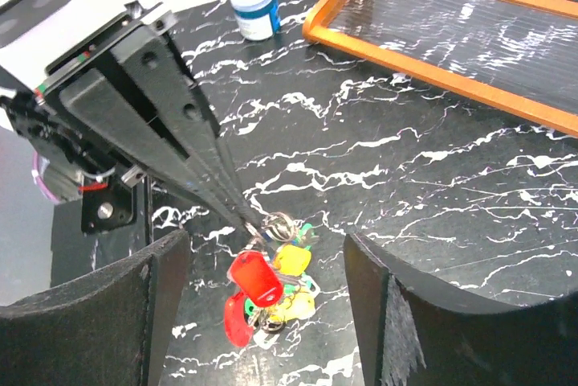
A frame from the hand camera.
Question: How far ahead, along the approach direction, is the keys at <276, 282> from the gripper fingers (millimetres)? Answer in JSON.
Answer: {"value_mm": 12}

